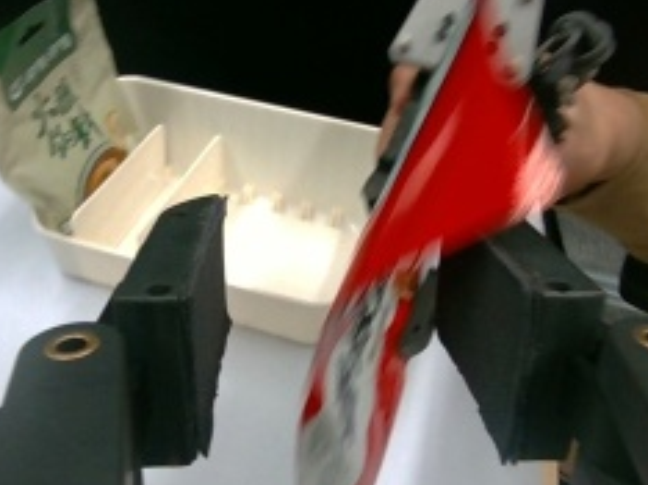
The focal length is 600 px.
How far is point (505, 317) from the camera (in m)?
0.086
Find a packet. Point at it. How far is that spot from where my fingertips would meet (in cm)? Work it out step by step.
Where the fingertips would meet: pixel (322, 245), depth ≈ 10.8 cm
Packet: pixel (29, 84), depth ≈ 36.9 cm
Forward = object depth − fingertip depth = 36.9 − 10.8 = 26.1 cm
Right of the fingertips ≈ -16.9 cm
Down from the fingertips ≈ -11.1 cm
Distance = √(forward² + right² + down²) = √(26.1² + (-16.9)² + (-11.1)²) = 33.0 cm
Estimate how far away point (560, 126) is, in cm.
25.9
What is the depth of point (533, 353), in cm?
8.1
